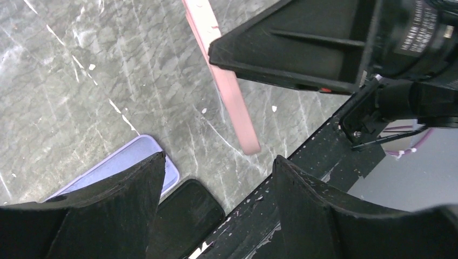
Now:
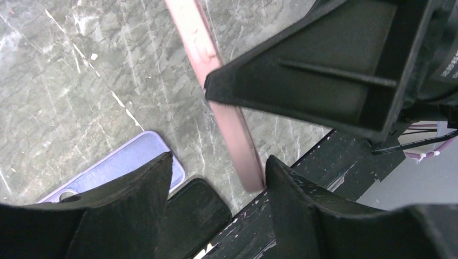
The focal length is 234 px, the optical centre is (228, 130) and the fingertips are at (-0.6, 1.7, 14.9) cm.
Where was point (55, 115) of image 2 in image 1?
[55, 122]
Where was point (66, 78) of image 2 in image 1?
[65, 87]
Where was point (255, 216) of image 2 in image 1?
[248, 214]
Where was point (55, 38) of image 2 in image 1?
[55, 50]
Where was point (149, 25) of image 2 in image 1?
[143, 38]
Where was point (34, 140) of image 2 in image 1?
[34, 145]
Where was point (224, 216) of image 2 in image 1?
[218, 215]
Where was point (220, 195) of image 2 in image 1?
[213, 194]
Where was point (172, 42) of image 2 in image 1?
[164, 52]
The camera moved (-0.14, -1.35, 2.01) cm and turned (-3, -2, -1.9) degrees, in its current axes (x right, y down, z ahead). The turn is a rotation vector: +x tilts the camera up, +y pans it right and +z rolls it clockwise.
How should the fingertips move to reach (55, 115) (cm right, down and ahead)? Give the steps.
Match in image 1: (55, 122)
Lens distortion: small
With the camera's turn undone = (55, 122) rotated by (3, 2, 1.9) degrees = (67, 105)
Disparity in x = 67 - 55 = 12 px
Pixels from centre = 67 - 228 = -161 px
Depth = (focal length × move right - pixels from centre × move ahead) / disparity = (234 × (-0.14) - (-161) × 2.01) / 12 = (-32.76 - (-323.61)) / 12 = 290.85 / 12 = 24.2 cm
Right of the camera ≈ -18.1 cm
Down from the camera ≈ -1.6 cm
Offset = (right, down, depth) - fingertips = (-18.1, -1.6, 24.2) - (-0.6, 1.7, 14.9) = (-17.5, -3.3, 9.3) cm
Between the fingers? no
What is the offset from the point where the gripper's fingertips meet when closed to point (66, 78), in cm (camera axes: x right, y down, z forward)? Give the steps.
Match in image 1: (65, 87)
Lens distortion: small
With the camera's turn undone = (65, 87) rotated by (3, 2, 1.9) degrees = (77, 70)
Disparity in x = 77 - 66 = 11 px
Pixels from centre = 77 - 228 = -151 px
Depth = (focal length × move right - pixels from centre × move ahead) / disparity = (234 × (-0.14) - (-151) × 2.01) / 11 = (-32.76 - (-303.51)) / 11 = 270.75 / 11 = 24.6 cm
Right of the camera ≈ -17.3 cm
Down from the camera ≈ -5.6 cm
Offset = (right, down, depth) - fingertips = (-17.3, -5.6, 24.6) - (-0.6, 1.7, 14.9) = (-16.7, -7.3, 9.7) cm
Between the fingers? no
